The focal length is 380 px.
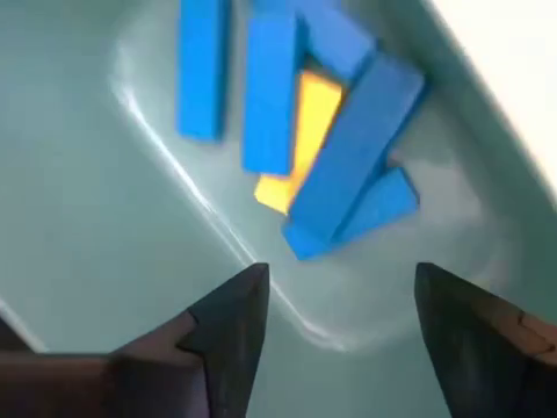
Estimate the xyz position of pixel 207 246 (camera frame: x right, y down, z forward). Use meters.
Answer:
(-0.044, 0.024, 0.241)

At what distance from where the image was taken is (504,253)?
19.7 cm

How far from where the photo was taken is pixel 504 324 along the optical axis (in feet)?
0.211

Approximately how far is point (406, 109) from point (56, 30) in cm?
17.5

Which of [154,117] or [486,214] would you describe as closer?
[486,214]

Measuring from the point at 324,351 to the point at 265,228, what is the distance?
0.302ft

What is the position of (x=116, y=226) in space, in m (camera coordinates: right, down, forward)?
(-0.084, 0.009, 0.203)

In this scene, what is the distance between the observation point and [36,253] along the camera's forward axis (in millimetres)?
169

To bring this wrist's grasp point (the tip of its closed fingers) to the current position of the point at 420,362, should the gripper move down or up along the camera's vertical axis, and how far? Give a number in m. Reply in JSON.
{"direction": "down", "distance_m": 0.066}

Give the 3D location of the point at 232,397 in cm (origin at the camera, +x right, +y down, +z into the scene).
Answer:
(-0.9, 3.7, 7.4)

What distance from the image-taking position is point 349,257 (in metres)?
0.229

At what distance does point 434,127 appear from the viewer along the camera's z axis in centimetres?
18.7

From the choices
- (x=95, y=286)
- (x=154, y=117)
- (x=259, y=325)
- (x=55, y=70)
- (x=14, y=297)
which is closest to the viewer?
(x=259, y=325)

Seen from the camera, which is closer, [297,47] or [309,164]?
[297,47]

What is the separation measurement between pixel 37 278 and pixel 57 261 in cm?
1.1

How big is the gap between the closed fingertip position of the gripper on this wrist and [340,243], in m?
0.107

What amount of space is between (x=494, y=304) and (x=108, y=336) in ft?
0.525

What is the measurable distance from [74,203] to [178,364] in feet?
0.547

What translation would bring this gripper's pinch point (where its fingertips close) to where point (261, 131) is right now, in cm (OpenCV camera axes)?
(-2.7, -5.8, 8.1)

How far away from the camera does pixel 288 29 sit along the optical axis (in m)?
0.168

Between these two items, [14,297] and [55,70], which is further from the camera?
[55,70]

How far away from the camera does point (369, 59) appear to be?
17.1 centimetres

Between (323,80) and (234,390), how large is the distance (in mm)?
150

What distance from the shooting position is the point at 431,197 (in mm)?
200

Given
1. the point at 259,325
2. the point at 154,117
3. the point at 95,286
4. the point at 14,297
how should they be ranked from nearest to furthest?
the point at 259,325 → the point at 14,297 → the point at 95,286 → the point at 154,117

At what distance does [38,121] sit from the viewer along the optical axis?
19.4 cm

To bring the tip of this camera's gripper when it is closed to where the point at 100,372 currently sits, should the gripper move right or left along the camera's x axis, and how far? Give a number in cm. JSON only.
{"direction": "left", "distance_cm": 3.6}
